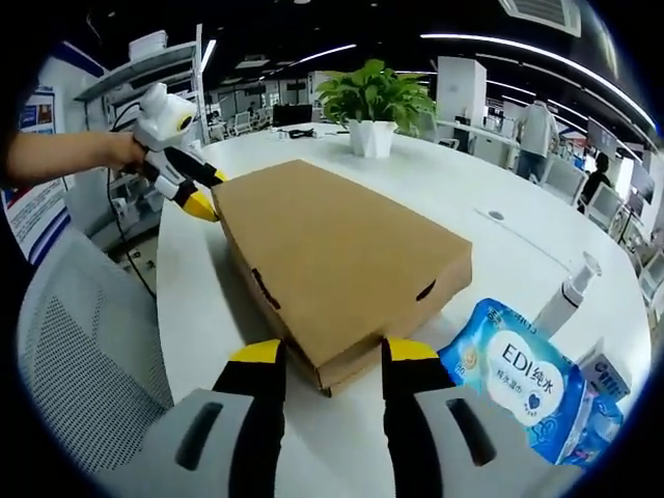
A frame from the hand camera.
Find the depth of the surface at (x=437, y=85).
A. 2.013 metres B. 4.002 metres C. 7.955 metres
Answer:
B
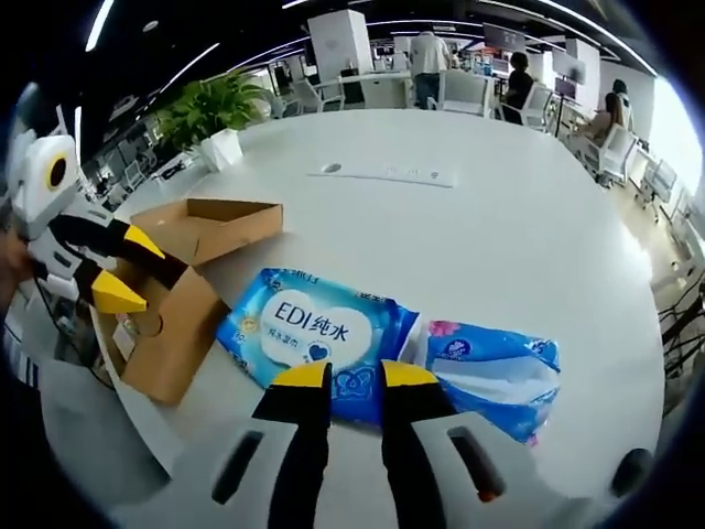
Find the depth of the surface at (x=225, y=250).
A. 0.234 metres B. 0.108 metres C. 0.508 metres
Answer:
A
